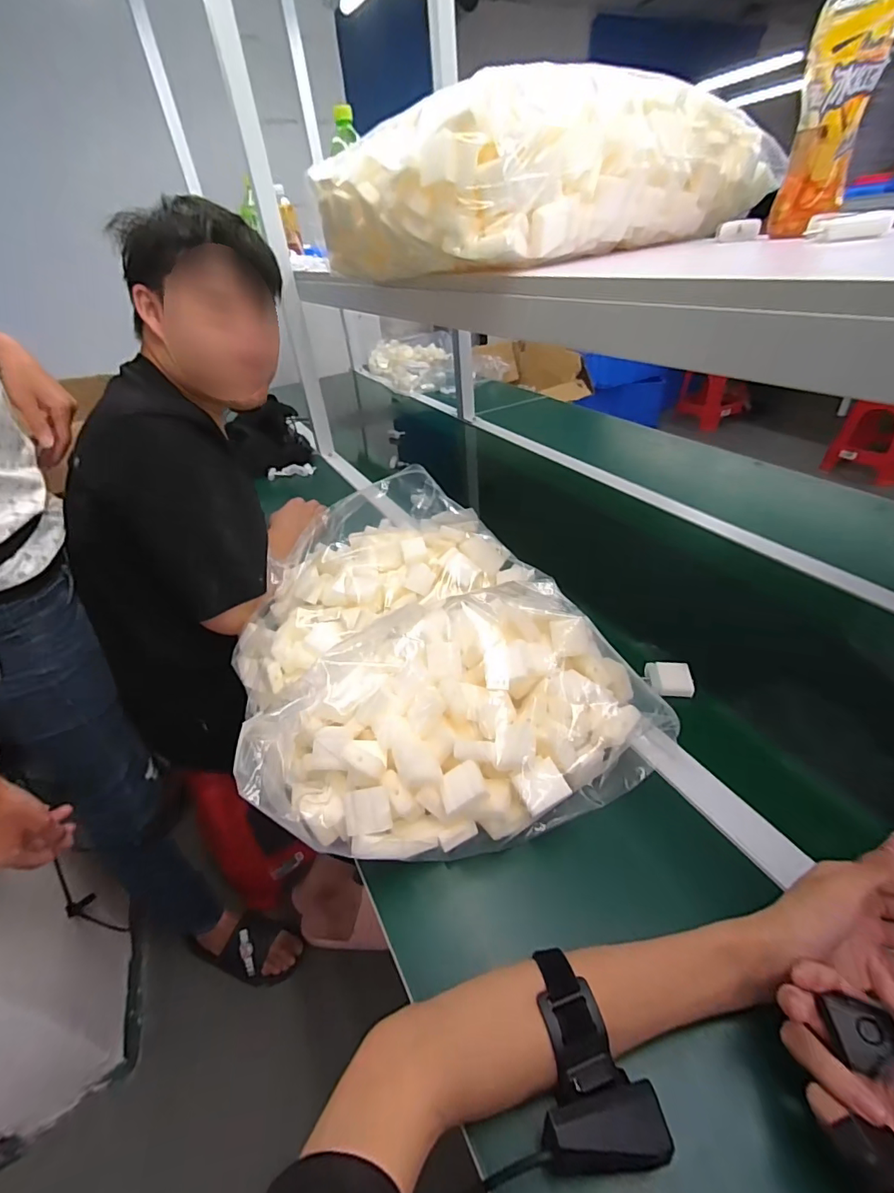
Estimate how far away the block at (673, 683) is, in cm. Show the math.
Edge pixels: (645, 679), (693, 680)
True size: about 5.8 cm
Size in the image = sqrt((693 - 645)^2 + (680 - 679)^2) = 48 px
Focal length: about 490 px
Distance = focal length * true size / size in the image = 490 * 5.8 / 48 = 59.2 cm
